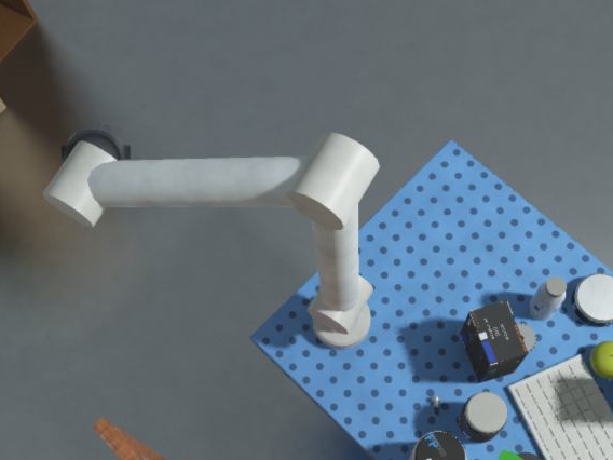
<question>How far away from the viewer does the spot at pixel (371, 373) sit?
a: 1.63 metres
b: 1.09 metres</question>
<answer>a: 1.63 metres</answer>
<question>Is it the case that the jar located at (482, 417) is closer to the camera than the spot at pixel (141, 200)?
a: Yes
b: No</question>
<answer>b: No</answer>
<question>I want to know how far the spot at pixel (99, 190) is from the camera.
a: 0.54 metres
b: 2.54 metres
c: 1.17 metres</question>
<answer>c: 1.17 metres</answer>
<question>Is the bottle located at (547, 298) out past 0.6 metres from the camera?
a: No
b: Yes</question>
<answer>b: Yes</answer>
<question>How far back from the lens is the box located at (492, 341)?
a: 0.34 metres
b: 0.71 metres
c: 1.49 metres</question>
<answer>c: 1.49 metres</answer>
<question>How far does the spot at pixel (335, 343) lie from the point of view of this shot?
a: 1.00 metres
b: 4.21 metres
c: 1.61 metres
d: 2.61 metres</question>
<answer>c: 1.61 metres</answer>
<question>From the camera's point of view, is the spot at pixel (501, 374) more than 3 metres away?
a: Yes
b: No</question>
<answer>b: No</answer>
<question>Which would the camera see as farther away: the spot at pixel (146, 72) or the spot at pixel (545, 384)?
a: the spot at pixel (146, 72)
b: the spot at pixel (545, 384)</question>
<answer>a: the spot at pixel (146, 72)</answer>
